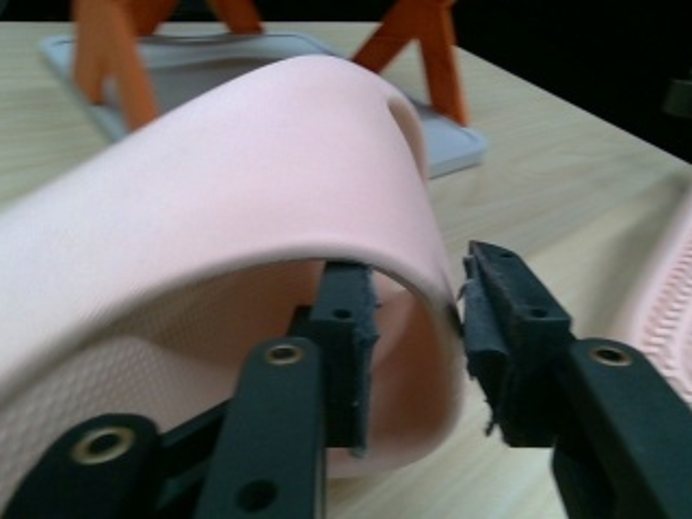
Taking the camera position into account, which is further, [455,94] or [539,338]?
[455,94]

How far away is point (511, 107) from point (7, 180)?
42.6cm

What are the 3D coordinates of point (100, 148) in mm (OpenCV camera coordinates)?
(-144, -66, 286)

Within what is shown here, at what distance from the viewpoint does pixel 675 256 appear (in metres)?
0.22

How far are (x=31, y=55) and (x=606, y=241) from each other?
436 millimetres

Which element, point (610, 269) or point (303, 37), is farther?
point (303, 37)

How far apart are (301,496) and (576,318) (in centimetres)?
23.0

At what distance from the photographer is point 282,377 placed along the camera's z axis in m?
0.06

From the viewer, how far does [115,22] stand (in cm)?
22.3

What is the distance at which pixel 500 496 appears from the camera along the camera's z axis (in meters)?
0.16

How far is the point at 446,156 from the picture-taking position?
0.33m

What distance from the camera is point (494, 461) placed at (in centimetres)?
17.1

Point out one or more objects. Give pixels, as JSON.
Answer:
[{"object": "strap", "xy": [247, 184]}]

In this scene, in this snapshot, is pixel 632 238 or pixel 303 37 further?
pixel 303 37

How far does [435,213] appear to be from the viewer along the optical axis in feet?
0.96

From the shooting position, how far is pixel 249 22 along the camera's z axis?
1.463 feet

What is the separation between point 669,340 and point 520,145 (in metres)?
0.25

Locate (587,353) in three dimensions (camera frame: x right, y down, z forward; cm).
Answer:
(3.5, 1.4, 6.6)
